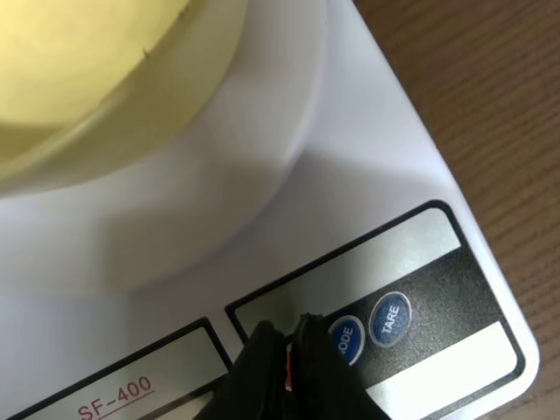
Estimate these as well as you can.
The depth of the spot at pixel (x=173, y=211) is 0.100 m.
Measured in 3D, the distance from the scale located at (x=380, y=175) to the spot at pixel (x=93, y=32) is 0.083 m.
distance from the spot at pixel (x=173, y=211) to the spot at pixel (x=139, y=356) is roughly 0.043 m
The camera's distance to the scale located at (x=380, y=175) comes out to 0.104 m.
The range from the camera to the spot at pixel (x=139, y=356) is 0.107 m.
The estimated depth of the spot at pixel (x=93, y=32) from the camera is 0.096 m.
